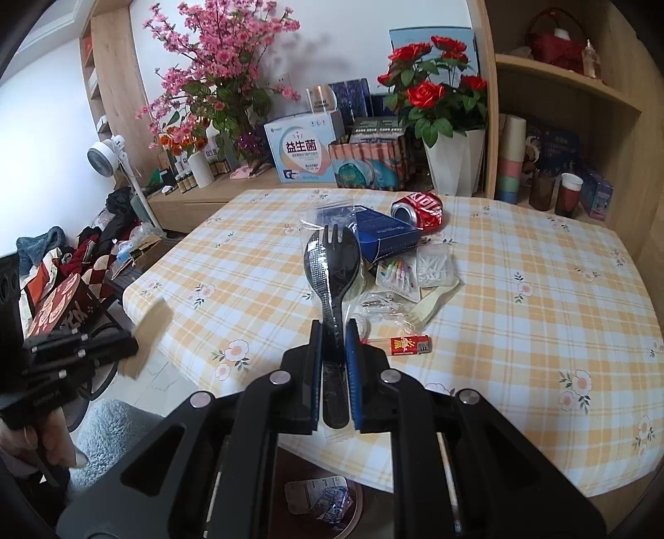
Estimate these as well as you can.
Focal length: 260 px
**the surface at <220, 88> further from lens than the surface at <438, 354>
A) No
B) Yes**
B)

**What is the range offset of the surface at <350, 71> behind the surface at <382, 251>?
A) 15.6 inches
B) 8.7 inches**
A)

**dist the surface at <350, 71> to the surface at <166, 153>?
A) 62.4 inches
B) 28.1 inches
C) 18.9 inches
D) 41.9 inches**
A)

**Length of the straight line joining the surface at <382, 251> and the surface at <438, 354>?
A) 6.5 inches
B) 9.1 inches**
A)

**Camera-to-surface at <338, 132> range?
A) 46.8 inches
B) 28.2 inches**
B)

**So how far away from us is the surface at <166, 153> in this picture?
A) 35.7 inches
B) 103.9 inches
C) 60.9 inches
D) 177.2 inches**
C)

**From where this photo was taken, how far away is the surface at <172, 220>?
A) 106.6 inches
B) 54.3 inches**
B)

